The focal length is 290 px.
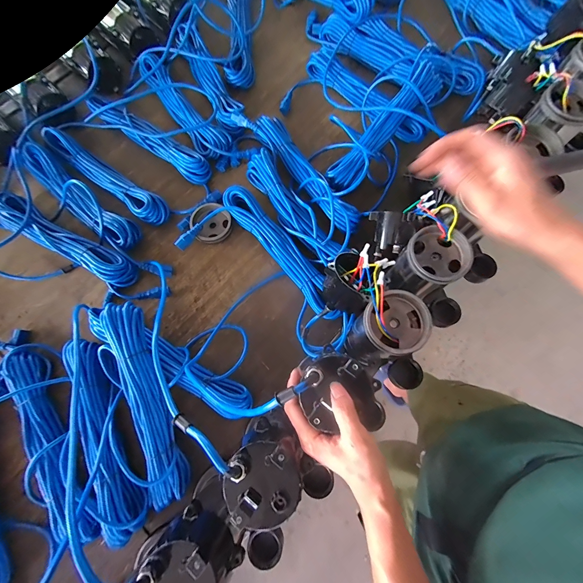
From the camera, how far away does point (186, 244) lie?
0.60 m

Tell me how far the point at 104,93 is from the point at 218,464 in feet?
3.04

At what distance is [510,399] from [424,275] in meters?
0.34

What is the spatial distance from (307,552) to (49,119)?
167.8 cm

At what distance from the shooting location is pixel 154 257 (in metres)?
0.65

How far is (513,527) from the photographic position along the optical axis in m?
0.28

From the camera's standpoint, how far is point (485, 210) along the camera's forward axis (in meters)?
0.28

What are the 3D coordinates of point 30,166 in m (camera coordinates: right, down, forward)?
(-0.605, -0.289, 0.664)

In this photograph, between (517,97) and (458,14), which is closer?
(517,97)

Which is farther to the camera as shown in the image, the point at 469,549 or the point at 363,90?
the point at 363,90

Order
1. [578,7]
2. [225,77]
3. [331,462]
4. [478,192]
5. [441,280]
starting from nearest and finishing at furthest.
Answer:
[478,192]
[331,462]
[441,280]
[578,7]
[225,77]

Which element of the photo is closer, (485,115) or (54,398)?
(54,398)

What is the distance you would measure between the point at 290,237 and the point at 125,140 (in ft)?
1.68

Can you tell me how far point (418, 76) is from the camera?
66.1cm

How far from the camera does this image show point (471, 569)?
30.7 cm

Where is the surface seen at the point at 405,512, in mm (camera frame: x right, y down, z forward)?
(191, 369, 480)

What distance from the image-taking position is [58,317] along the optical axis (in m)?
0.61

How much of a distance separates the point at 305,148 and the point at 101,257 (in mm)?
534

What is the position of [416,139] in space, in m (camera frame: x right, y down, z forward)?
(0.294, -0.357, 0.671)

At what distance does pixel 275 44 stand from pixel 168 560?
42.25 inches

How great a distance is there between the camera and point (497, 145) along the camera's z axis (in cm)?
27.6

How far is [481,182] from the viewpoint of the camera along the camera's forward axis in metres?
0.28

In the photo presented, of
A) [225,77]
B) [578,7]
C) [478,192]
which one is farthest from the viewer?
[225,77]
